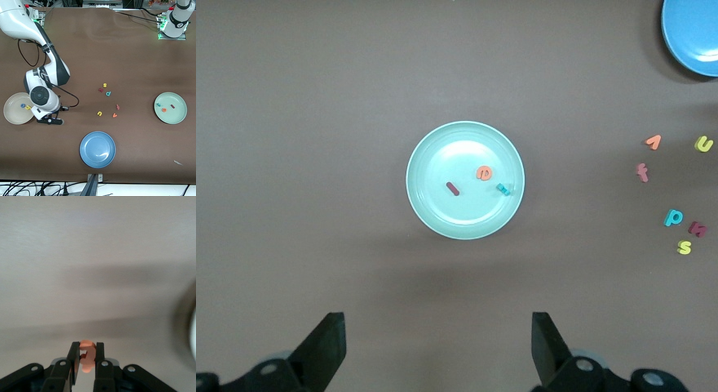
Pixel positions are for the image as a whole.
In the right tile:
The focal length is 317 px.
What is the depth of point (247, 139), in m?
0.536
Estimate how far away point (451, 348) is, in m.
0.586
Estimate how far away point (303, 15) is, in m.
0.514
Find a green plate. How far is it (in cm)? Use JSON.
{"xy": [433, 216], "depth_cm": 54.0}
